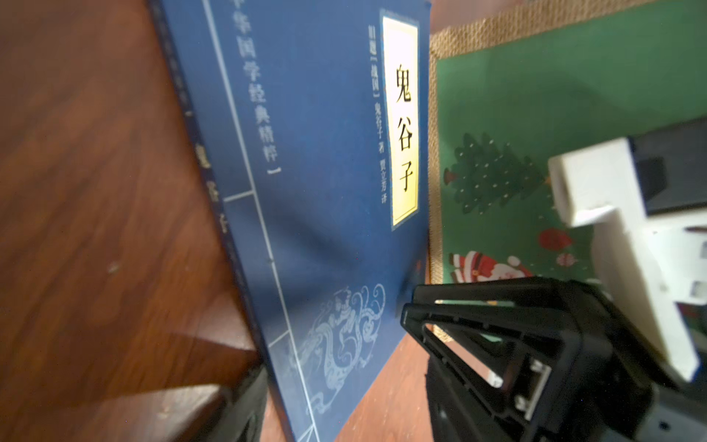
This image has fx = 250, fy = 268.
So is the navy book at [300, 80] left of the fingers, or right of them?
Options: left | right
left
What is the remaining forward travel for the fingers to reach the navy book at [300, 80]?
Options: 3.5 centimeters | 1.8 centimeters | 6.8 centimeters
3.5 centimeters
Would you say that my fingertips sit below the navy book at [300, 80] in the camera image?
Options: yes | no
yes
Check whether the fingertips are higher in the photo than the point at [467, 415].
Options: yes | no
yes
